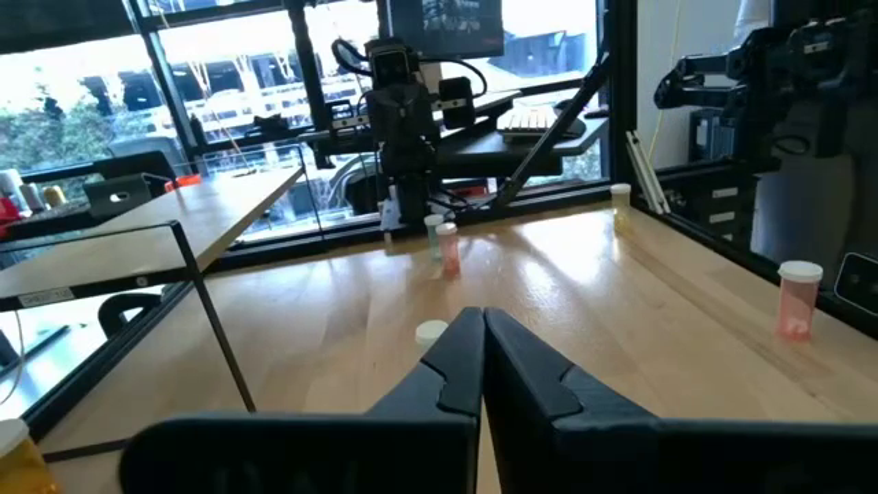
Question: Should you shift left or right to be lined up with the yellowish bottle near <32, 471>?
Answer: left

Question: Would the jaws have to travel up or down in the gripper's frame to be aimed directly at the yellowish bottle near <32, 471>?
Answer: down

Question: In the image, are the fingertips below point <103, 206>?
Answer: yes

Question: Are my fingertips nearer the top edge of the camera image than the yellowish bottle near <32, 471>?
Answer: yes

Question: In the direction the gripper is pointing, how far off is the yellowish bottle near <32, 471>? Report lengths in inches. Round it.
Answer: 6 inches

